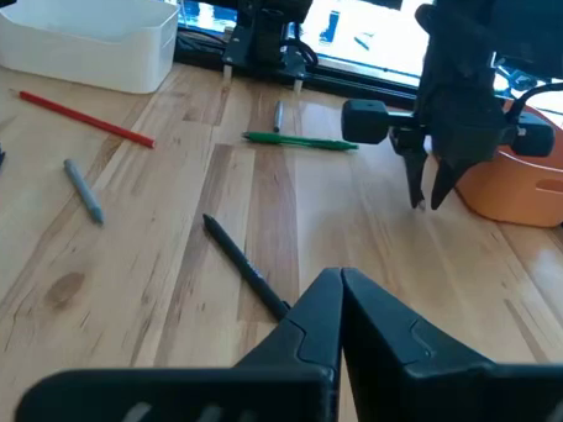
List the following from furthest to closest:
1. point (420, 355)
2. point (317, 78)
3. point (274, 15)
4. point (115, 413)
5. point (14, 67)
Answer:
point (317, 78), point (274, 15), point (14, 67), point (420, 355), point (115, 413)

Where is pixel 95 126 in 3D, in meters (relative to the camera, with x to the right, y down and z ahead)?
(-0.188, -0.086, 0.419)

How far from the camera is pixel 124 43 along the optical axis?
0.457m

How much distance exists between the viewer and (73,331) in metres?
0.237

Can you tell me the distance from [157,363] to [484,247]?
315mm

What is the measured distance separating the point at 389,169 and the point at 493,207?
122 mm

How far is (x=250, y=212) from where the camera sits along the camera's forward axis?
0.356 meters

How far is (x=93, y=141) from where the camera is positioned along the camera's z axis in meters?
0.399

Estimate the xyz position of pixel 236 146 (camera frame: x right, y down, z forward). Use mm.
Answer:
(-48, -71, 444)

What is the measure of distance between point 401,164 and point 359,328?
0.436 metres

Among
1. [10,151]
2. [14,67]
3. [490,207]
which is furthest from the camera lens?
[14,67]

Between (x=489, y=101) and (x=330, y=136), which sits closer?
(x=489, y=101)

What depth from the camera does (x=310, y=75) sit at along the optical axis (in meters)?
0.628

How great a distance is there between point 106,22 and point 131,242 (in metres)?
0.399

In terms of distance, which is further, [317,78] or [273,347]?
[317,78]

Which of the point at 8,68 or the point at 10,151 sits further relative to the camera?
the point at 8,68

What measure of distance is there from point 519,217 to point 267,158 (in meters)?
0.280

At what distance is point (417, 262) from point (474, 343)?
0.277ft

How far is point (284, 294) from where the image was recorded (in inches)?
11.38

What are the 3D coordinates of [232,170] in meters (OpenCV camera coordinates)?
(-0.048, -0.040, 0.405)

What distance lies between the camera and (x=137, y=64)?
0.475 m

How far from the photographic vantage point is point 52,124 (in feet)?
1.337

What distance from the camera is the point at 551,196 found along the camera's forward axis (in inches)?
15.45
